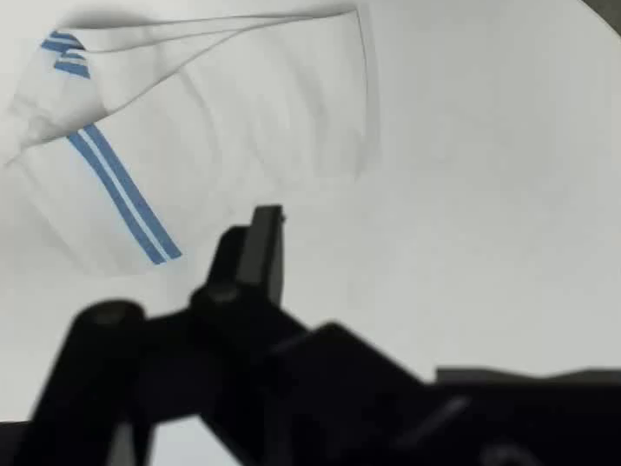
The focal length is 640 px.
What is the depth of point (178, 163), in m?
0.516
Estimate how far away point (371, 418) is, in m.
0.081
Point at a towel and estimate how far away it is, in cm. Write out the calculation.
Location: (188, 118)
Edges: (17, 156), (369, 134)
Apparent size = √((369 − 17)² + (156 − 134)²) = 353 px
True size ≈ 27.7 cm
Depth = focal length × true size ÷ apparent size = 640 × 27.7 ÷ 353 = 50.2 cm
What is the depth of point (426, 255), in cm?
57.7
